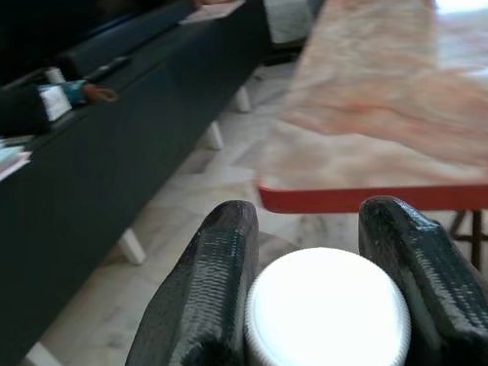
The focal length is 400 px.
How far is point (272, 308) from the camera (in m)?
0.066
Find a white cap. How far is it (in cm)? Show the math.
Position in the image: (326, 325)
Opposite edges: (246, 333), (410, 333)
Apparent size = 410 − 246 = 164 px
True size ≈ 2.6 cm
Distance from the camera = focal length × true size ÷ apparent size = 400 × 2.6 ÷ 164 = 6.3 cm
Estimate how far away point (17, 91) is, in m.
0.839
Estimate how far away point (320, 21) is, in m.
0.547
